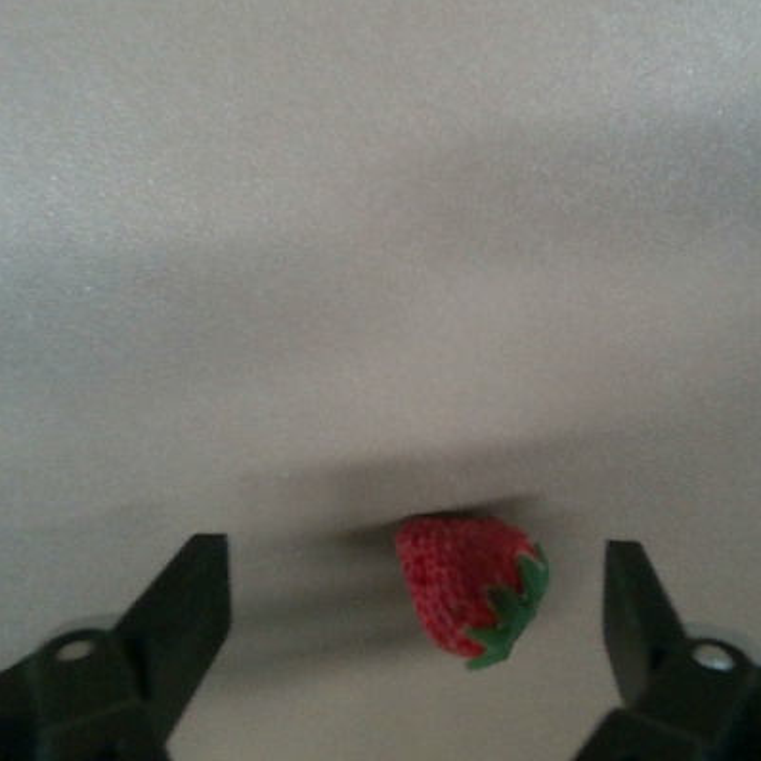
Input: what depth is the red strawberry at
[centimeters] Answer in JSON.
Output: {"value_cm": 16.2}
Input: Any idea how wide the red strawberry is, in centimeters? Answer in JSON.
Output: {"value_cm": 3.6}
